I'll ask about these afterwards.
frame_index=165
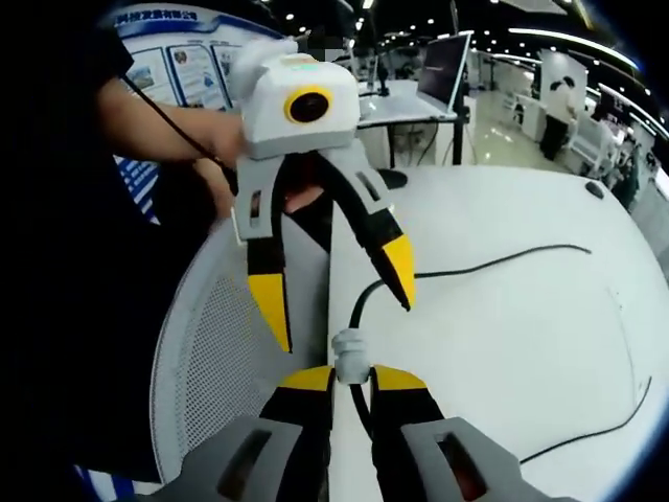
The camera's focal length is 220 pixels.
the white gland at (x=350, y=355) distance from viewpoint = 11.3 cm
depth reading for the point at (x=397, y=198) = 45.7 cm
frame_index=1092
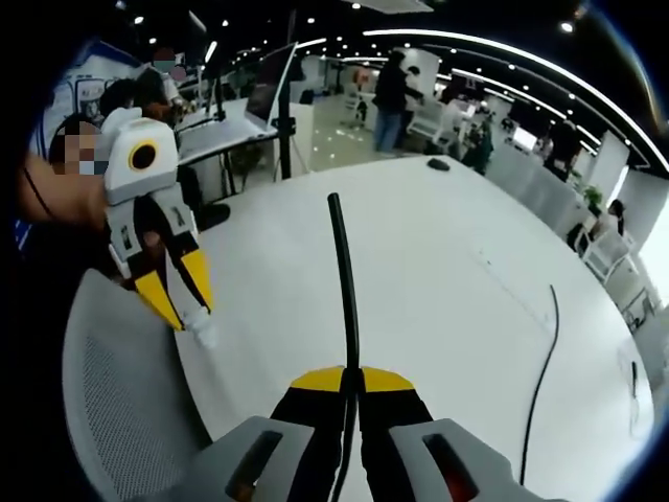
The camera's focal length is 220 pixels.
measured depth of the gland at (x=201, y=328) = 12.6 cm
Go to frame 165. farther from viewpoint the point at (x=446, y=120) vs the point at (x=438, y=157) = The point at (x=438, y=157)
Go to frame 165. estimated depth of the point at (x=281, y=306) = 12.3 cm
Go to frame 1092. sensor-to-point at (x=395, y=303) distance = 34.1 cm
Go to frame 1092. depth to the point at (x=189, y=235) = 15.3 cm
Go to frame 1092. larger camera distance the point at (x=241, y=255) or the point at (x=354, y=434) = The point at (x=241, y=255)
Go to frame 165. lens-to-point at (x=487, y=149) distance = 219.3 cm
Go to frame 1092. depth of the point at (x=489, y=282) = 39.1 cm
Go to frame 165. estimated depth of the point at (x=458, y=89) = 42.2 cm
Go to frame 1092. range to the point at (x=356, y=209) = 50.9 cm
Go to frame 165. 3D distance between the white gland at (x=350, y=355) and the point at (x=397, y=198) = 40.7 cm
